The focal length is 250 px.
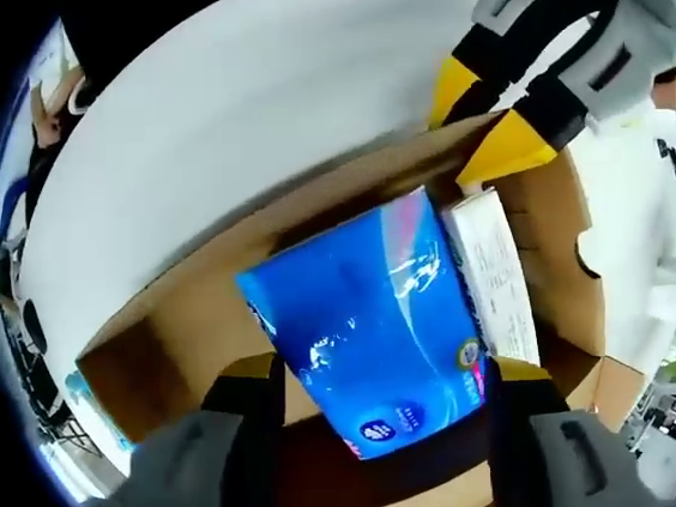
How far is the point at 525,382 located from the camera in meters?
0.065

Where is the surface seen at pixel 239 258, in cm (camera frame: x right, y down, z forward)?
(-6.6, 0.3, 16.0)

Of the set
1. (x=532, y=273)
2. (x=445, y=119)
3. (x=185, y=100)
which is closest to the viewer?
(x=445, y=119)

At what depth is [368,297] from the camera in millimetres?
107

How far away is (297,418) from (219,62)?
30.2cm

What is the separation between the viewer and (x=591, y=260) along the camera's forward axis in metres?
0.176

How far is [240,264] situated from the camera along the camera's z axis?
16.2 cm

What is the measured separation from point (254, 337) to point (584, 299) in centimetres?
21.2

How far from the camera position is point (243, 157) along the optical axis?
0.160 metres

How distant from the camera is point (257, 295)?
0.108 meters

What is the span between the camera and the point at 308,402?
176mm

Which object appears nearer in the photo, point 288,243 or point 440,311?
point 440,311

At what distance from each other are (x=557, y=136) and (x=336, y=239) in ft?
0.314

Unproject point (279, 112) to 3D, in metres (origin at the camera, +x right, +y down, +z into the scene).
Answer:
(-0.044, -0.099, 0.157)

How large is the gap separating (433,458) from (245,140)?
23.7 centimetres

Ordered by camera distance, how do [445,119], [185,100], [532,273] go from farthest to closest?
[185,100] > [532,273] > [445,119]

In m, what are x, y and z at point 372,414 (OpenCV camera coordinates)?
(0.015, 0.084, 0.113)

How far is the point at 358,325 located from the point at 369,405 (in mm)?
47

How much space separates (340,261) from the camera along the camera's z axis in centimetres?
10.5

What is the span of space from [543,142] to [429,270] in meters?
0.072

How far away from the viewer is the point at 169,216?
6.38 inches

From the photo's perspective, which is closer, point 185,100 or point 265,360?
point 265,360

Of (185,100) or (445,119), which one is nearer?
(445,119)
